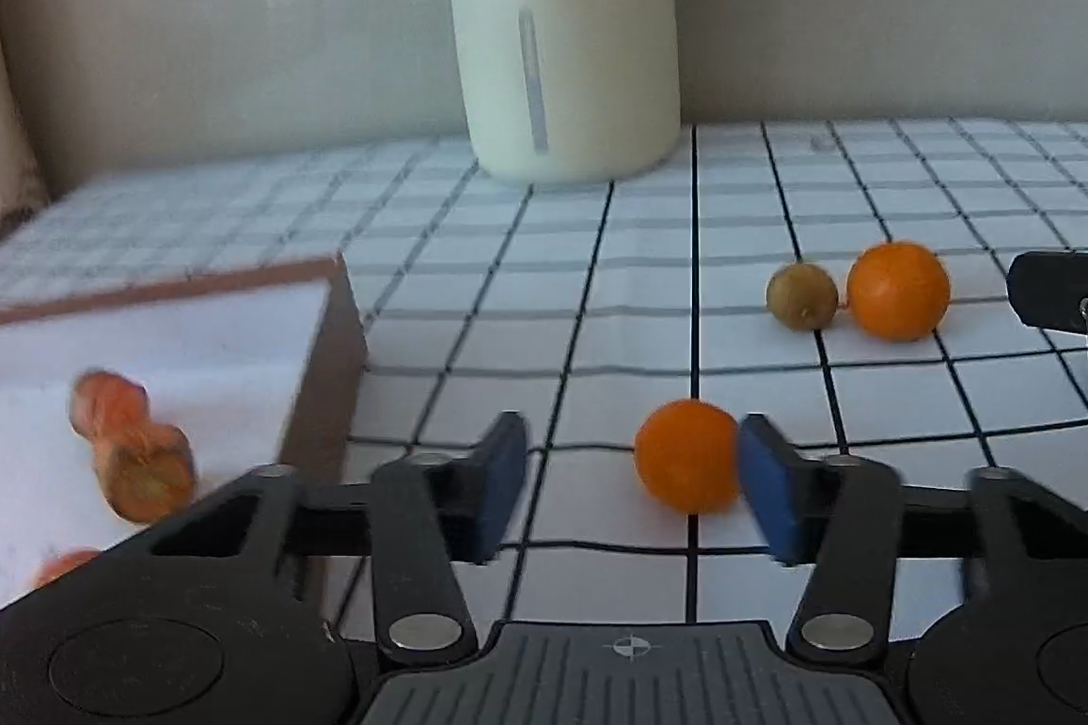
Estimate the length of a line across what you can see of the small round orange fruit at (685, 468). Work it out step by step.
True size: about 3.3 cm
Edges: (683, 399), (687, 514)
Size in the image = sqrt((687 - 683)^2 + (514 - 399)^2) = 115 px
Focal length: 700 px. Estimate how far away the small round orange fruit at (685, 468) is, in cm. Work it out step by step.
Depth = focal length * true size / size in the image = 700 * 3.3 / 115 = 20.1 cm
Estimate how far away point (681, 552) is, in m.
0.18
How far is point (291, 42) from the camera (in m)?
0.50
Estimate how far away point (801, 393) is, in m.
0.24
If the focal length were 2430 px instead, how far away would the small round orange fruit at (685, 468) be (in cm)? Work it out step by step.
Depth = focal length * true size / size in the image = 2430 * 3.3 / 115 = 69.7 cm
